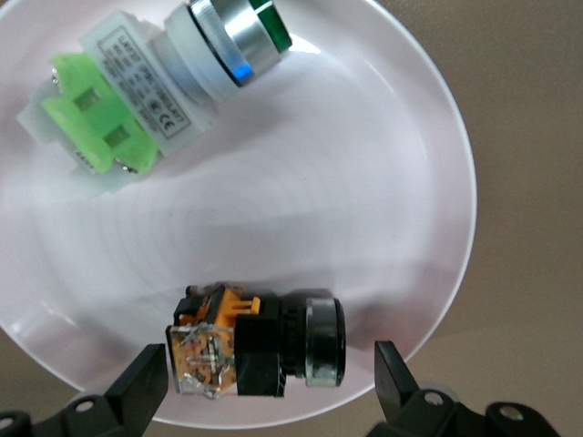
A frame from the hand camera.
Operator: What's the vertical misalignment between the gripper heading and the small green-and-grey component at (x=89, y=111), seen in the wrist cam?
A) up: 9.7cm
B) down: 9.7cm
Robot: A
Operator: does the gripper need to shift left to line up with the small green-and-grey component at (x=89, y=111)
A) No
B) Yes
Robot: B
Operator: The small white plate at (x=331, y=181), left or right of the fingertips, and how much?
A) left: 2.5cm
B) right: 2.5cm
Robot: B
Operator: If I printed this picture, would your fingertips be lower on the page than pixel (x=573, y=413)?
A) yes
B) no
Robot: B
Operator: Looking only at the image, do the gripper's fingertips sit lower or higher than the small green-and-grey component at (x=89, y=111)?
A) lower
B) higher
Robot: A
